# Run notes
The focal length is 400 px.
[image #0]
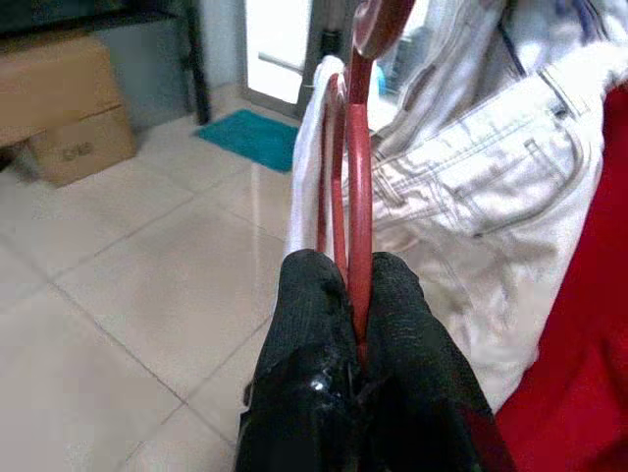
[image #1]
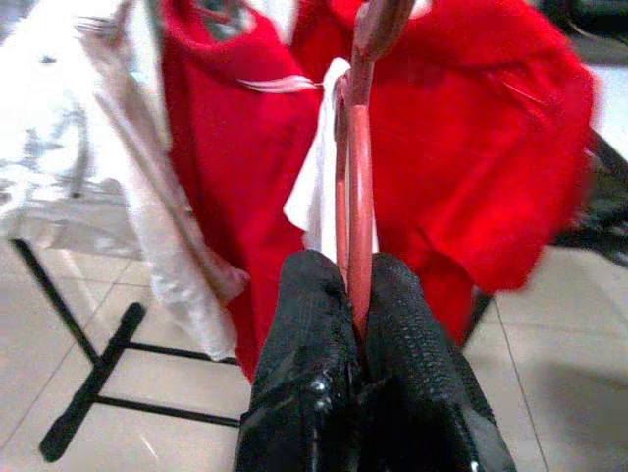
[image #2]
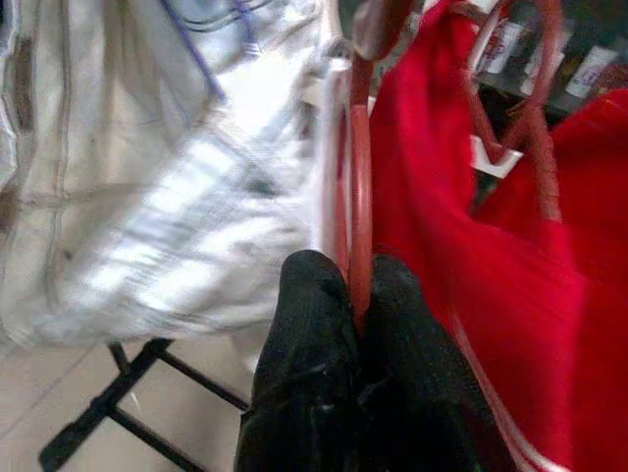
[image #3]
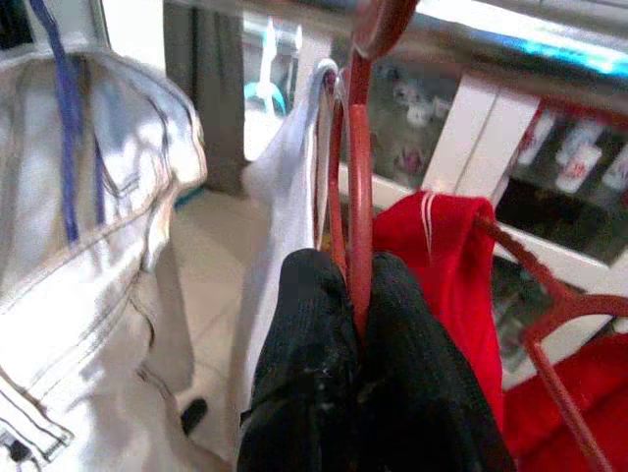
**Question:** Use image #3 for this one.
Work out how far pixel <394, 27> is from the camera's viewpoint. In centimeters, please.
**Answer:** Roughly 6.9 centimetres.

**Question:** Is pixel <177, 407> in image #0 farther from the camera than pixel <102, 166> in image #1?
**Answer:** Yep.

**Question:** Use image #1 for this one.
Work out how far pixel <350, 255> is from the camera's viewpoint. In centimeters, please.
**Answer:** Roughly 7.8 centimetres.

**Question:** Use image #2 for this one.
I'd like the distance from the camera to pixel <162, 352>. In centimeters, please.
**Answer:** Roughly 75.0 centimetres.

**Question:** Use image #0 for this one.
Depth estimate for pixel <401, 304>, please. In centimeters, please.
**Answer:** Roughly 7.0 centimetres.

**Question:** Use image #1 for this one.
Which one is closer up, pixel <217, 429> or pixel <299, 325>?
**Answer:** Pixel <299, 325>.

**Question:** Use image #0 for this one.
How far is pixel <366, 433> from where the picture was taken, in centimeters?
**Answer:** Roughly 6.1 centimetres.

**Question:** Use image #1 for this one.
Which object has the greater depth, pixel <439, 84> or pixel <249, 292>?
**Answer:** Pixel <249, 292>.

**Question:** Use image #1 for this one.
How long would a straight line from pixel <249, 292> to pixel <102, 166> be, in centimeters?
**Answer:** Roughly 22.3 centimetres.

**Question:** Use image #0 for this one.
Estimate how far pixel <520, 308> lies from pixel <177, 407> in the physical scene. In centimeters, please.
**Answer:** Roughly 70.2 centimetres.

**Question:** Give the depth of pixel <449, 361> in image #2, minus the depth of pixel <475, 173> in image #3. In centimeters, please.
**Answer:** -67.7 centimetres.

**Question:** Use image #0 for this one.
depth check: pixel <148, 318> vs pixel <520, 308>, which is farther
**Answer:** Pixel <148, 318>.

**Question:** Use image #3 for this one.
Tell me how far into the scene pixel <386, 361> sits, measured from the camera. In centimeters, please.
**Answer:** Roughly 6.3 centimetres.

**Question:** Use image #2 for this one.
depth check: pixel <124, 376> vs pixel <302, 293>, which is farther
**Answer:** Pixel <124, 376>.

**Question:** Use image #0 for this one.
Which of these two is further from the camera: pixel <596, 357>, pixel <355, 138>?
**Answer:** Pixel <596, 357>.

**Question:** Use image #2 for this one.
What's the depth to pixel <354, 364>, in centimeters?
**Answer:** Roughly 6.4 centimetres.

